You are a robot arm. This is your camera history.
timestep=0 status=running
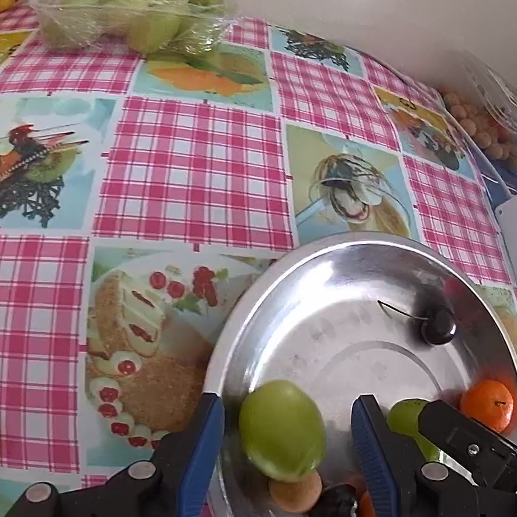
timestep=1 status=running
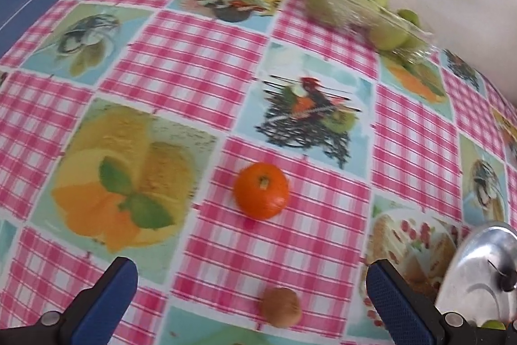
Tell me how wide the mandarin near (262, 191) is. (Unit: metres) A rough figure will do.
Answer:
0.04
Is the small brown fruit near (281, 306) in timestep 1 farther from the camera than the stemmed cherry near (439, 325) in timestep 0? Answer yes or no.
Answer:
no
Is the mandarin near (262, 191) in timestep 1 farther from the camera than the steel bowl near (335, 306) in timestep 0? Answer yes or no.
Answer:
no
